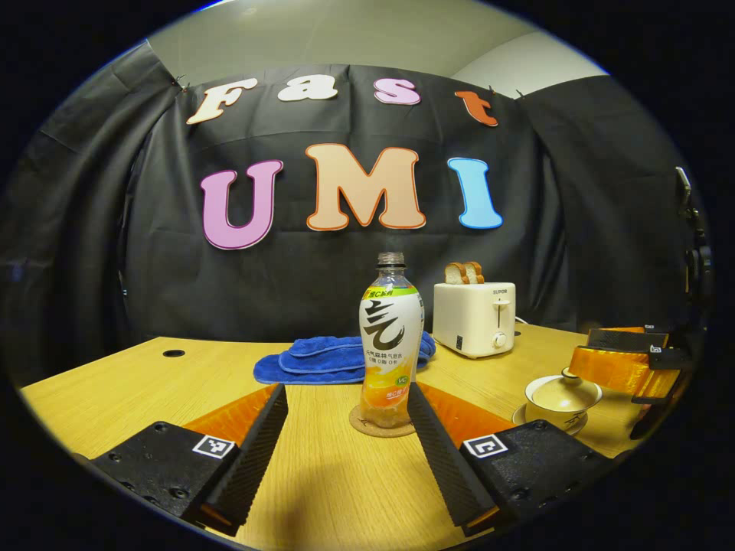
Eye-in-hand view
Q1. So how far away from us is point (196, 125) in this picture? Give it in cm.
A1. The camera sees point (196, 125) at a depth of 51.7 cm.

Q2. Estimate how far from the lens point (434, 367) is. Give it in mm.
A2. From the viewpoint of this photo, point (434, 367) is 359 mm away.

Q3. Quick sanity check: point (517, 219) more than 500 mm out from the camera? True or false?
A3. true

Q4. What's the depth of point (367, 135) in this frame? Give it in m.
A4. Point (367, 135) sits 0.619 m from the camera.

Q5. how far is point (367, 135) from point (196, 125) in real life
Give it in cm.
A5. The vector from point (196, 125) to point (367, 135) has a length of 58.2 cm.

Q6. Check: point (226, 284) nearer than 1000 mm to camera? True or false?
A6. true

